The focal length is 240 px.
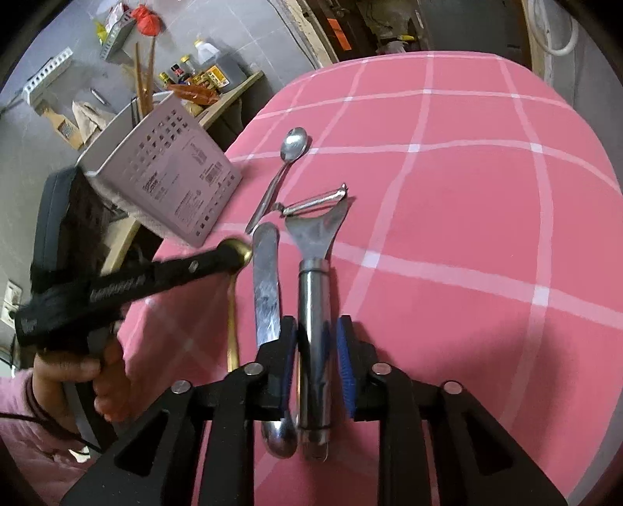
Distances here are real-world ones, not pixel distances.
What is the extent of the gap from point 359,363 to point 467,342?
0.058m

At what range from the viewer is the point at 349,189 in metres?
0.177

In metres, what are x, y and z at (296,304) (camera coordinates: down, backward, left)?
(0.027, -0.149, 0.010)

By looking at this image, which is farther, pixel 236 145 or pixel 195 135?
pixel 236 145

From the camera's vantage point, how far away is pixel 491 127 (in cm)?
13.3

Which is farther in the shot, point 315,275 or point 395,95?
point 395,95

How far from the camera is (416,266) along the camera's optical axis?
0.125 metres

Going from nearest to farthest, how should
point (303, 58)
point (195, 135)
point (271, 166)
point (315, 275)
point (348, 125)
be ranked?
point (315, 275)
point (195, 135)
point (348, 125)
point (271, 166)
point (303, 58)

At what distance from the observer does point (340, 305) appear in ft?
0.448

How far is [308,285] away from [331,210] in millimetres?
67

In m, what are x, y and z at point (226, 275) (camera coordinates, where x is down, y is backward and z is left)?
(0.011, -0.187, 0.070)

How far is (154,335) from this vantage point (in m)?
0.192

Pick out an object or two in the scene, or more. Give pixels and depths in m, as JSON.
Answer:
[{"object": "white perforated utensil holder", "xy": [168, 175], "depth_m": 0.184}, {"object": "pink checked tablecloth", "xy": [467, 195], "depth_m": 0.124}]

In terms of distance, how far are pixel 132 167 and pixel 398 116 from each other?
254 mm

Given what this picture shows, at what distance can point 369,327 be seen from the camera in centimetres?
12.3

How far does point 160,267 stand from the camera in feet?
0.348

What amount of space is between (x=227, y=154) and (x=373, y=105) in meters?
0.228

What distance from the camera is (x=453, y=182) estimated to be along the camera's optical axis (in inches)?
5.26
